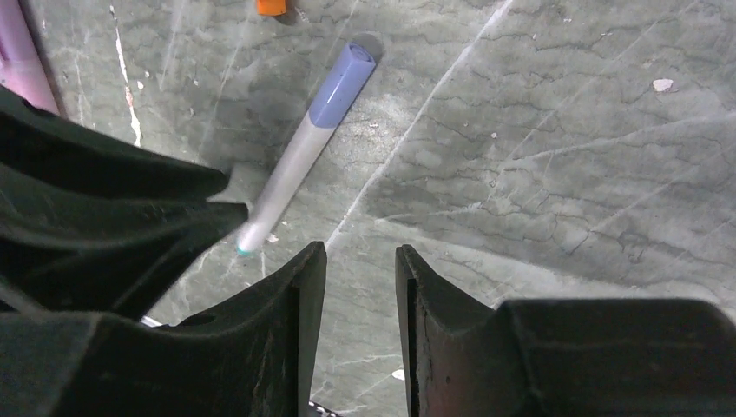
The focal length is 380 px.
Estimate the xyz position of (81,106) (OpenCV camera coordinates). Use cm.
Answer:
(-16.0, -5.5, 20.3)

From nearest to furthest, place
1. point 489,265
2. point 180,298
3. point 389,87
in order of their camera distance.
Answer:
point 389,87 < point 489,265 < point 180,298

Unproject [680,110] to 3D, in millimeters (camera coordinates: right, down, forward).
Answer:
(88, -28, 107)

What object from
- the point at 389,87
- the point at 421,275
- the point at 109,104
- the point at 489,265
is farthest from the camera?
the point at 109,104

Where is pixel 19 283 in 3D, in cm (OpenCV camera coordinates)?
(-8.7, 1.9, 9.2)

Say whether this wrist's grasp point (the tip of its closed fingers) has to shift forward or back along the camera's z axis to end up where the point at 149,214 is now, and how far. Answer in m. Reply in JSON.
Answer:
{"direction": "back", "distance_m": 0.025}

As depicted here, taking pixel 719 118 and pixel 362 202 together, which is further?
pixel 362 202

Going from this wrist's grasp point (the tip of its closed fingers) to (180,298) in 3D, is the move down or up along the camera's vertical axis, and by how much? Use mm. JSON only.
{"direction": "down", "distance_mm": 46}

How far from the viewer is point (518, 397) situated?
33 millimetres

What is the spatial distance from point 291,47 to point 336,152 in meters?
0.044

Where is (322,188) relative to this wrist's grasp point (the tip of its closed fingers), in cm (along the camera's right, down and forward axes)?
(-1.8, -2.7, 2.0)

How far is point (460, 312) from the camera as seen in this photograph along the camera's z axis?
0.258 ft

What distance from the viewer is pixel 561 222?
0.136 metres

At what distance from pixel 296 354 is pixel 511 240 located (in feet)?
0.298

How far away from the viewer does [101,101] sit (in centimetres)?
19.6

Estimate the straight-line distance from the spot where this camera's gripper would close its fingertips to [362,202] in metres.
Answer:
0.026

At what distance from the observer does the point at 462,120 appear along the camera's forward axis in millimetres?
132

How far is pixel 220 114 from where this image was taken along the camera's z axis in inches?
6.71

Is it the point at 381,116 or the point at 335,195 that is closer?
the point at 381,116

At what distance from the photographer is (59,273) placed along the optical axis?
0.353 feet

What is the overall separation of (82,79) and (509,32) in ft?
0.680

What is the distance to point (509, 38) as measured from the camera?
11.4cm

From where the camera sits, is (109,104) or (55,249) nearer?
(55,249)

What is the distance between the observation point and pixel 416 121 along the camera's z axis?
0.138m

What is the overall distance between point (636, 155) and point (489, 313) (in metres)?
0.079

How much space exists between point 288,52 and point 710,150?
142mm

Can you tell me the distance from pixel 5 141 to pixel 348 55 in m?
0.104
